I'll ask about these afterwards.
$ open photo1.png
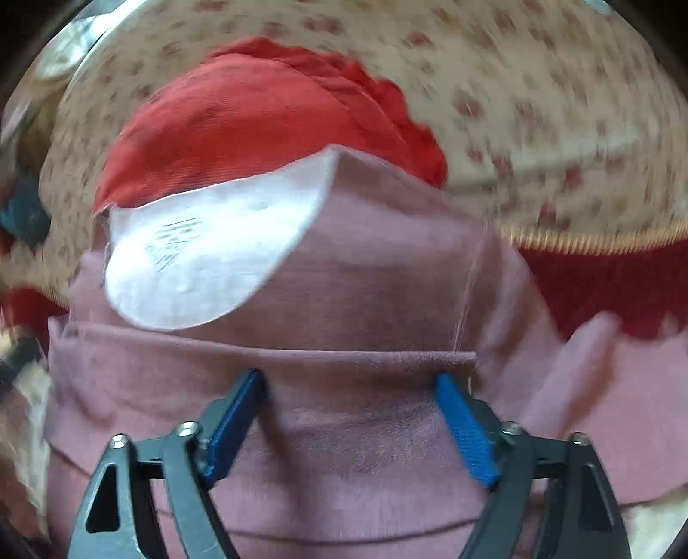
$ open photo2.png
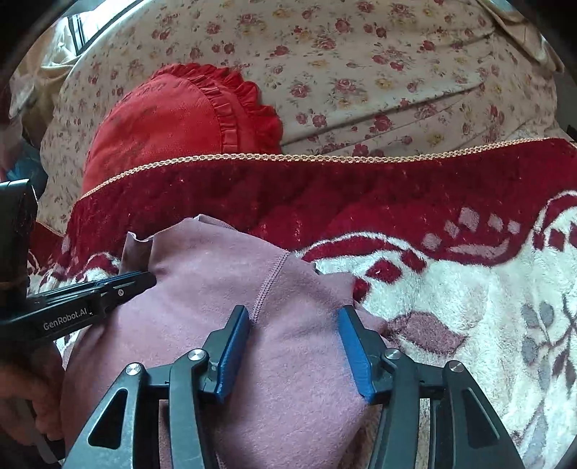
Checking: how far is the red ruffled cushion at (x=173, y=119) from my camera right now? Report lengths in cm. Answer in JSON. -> {"estimate_cm": 20.2}
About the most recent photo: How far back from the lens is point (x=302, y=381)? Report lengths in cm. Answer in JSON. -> {"estimate_cm": 8.4}
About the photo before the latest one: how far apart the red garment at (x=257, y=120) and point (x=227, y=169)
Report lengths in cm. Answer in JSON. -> {"estimate_cm": 3.4}
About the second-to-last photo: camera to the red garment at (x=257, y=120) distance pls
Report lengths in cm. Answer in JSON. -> {"estimate_cm": 12.0}
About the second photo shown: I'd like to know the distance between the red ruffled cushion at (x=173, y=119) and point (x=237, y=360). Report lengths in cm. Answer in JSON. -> {"estimate_cm": 26.2}
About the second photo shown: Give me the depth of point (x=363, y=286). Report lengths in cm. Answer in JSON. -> {"estimate_cm": 14.8}
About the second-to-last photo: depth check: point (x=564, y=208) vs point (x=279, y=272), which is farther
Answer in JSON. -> {"estimate": "point (x=564, y=208)"}
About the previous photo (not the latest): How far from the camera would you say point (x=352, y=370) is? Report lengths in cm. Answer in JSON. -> {"estimate_cm": 10.7}
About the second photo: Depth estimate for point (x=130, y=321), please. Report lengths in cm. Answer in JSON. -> {"estimate_cm": 11.6}
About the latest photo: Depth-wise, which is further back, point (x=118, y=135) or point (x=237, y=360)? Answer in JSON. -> {"estimate": "point (x=118, y=135)"}
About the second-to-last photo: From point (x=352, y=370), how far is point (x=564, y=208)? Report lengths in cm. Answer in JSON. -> {"estimate_cm": 24.0}
